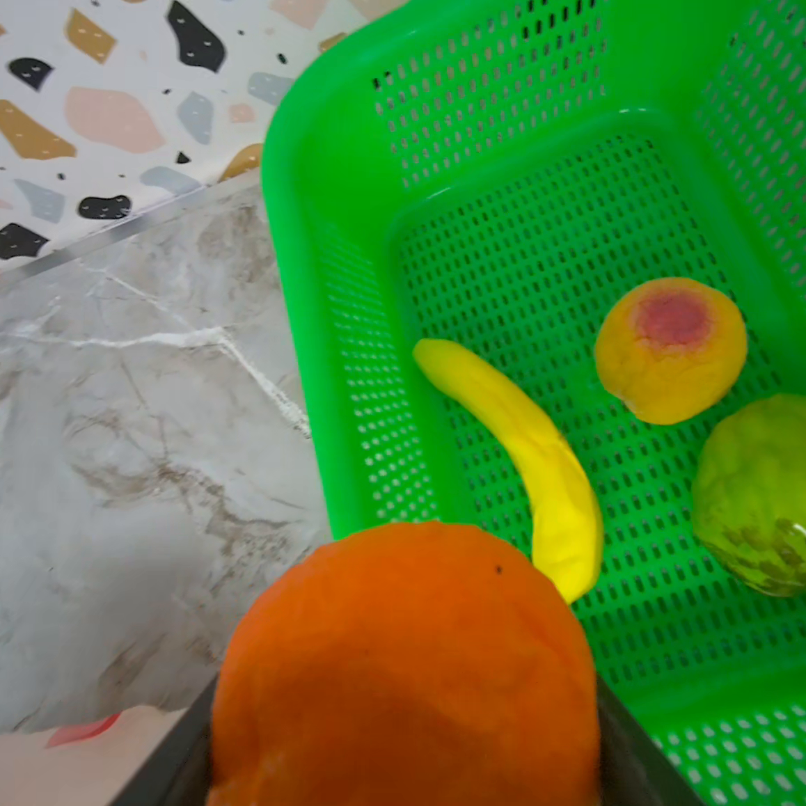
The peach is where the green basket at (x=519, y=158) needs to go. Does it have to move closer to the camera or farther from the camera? closer
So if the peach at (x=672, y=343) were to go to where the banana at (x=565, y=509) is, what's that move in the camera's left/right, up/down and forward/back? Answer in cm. left 3.9, down 7.0, forward 1.9
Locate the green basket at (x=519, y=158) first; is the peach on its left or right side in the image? right
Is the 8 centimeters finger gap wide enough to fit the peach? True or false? True
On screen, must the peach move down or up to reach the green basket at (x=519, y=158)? up
